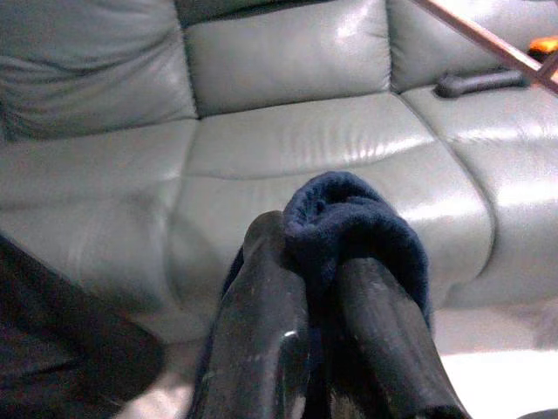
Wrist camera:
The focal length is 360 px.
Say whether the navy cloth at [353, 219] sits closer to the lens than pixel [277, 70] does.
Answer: Yes.
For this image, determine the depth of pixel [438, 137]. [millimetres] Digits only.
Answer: 751
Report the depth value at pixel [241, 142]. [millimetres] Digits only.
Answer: 781
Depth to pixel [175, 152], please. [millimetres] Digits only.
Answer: 777
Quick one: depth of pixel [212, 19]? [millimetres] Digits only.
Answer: 878
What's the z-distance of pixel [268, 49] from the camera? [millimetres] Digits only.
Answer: 873
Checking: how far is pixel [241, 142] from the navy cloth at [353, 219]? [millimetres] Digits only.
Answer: 735
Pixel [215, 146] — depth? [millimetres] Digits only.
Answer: 784
